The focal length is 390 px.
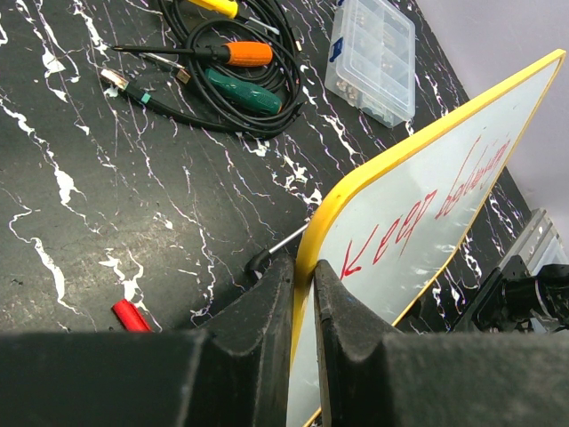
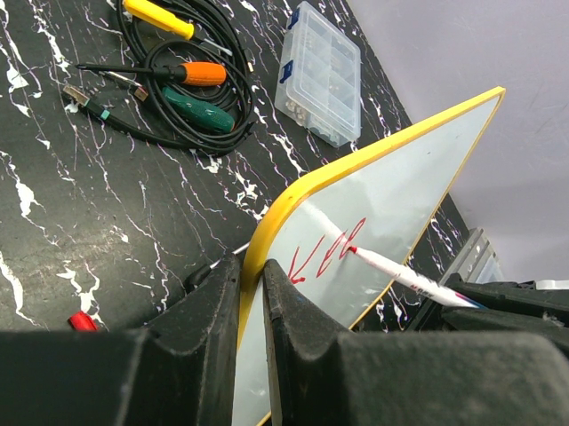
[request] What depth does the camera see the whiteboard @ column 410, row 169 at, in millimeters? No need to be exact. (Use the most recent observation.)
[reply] 243 mm.
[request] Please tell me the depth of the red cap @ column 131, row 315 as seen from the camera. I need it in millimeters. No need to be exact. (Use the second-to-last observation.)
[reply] 299 mm.
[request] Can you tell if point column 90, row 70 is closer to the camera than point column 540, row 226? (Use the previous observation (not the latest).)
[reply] Yes.
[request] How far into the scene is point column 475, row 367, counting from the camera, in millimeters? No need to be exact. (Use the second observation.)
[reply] 32 mm.
